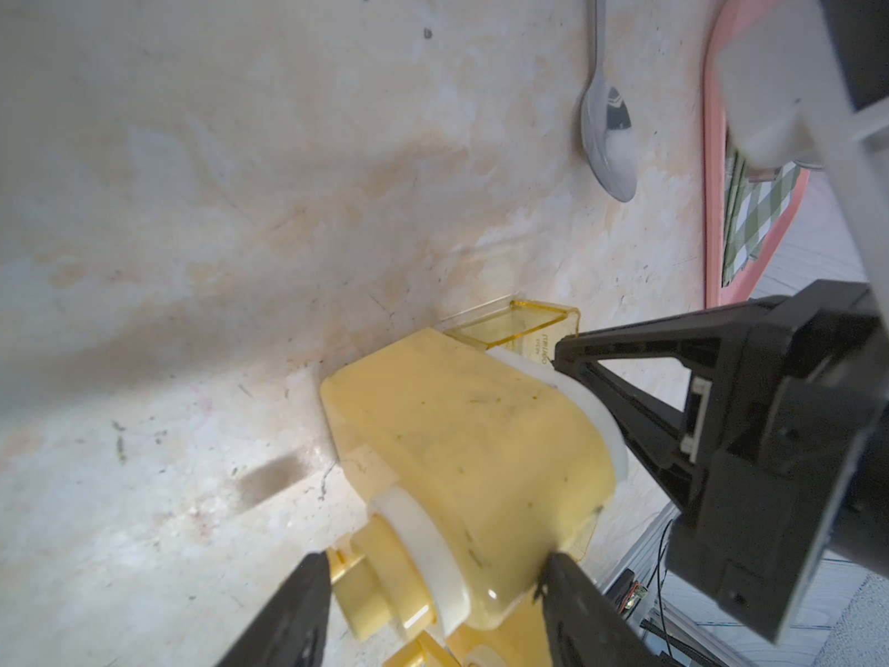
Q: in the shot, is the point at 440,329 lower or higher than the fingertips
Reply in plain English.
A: In the shot, the point at 440,329 appears higher than the fingertips.
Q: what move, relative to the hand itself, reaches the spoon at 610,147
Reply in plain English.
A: 93mm to the right, 86mm up and 140mm forward.
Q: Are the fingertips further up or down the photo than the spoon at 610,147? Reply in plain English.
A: In the photo, the fingertips appear further down.
